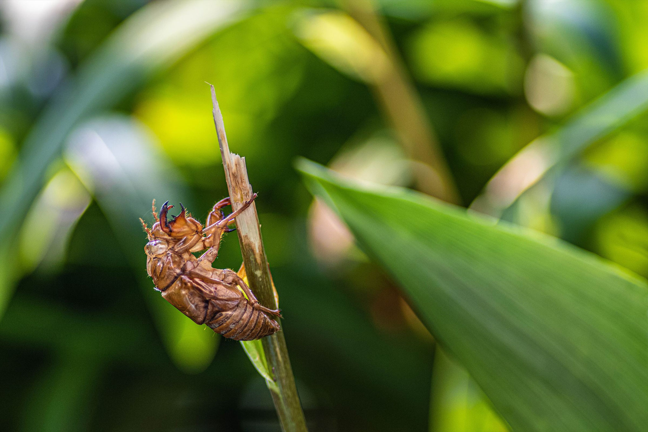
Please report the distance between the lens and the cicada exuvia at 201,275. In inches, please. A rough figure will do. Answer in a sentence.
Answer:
Measured from the camera, the cicada exuvia at 201,275 is 4 inches away.
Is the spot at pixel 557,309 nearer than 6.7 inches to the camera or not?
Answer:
Yes.
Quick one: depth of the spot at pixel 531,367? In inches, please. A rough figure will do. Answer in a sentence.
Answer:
Along the camera's viewing axis, the spot at pixel 531,367 is 3 inches out.
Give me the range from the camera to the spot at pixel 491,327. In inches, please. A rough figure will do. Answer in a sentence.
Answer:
Measured from the camera, the spot at pixel 491,327 is 3 inches away.
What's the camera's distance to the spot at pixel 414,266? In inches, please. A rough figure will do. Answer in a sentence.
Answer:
The spot at pixel 414,266 lies at roughly 3 inches from the camera.
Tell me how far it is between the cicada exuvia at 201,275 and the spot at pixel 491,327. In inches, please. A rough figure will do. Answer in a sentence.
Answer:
The distance separating the cicada exuvia at 201,275 and the spot at pixel 491,327 is roughly 2 inches.
